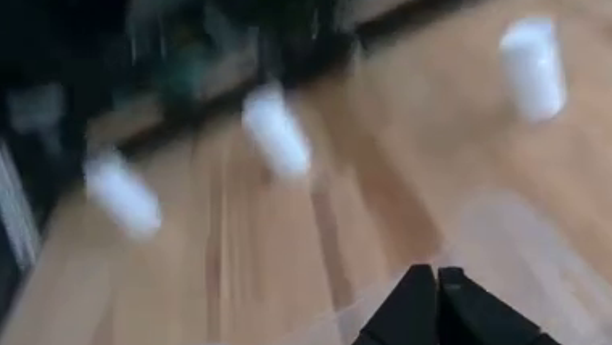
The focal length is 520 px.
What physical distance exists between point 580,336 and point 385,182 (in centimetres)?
22.0

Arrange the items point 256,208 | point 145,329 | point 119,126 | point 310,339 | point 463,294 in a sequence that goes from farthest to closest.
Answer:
point 119,126, point 256,208, point 145,329, point 310,339, point 463,294

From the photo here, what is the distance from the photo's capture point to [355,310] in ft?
1.13

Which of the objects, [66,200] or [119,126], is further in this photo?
[119,126]

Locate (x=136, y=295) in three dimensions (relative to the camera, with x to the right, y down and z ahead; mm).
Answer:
(-150, 111, 492)

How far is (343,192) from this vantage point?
0.46m

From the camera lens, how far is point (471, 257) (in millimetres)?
328

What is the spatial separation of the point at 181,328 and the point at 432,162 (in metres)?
0.24

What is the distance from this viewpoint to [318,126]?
581 millimetres

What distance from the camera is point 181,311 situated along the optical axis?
0.44m

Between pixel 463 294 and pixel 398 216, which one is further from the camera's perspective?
pixel 398 216

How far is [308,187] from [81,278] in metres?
0.26

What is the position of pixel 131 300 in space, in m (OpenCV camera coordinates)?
(-0.153, 0.115, 0.488)

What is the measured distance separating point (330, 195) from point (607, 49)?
28.6 centimetres

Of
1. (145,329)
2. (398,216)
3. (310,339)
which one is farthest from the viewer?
(145,329)

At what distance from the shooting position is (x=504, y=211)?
1.132ft

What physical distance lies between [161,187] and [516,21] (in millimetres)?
451

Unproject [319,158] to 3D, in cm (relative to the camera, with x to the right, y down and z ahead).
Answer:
(1.6, -1.3, 52.7)

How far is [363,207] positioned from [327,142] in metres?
0.13

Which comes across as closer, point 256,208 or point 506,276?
point 506,276

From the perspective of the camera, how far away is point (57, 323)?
51.9cm

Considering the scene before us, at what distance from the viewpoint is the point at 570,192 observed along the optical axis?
1.086 feet

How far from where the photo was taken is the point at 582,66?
441mm
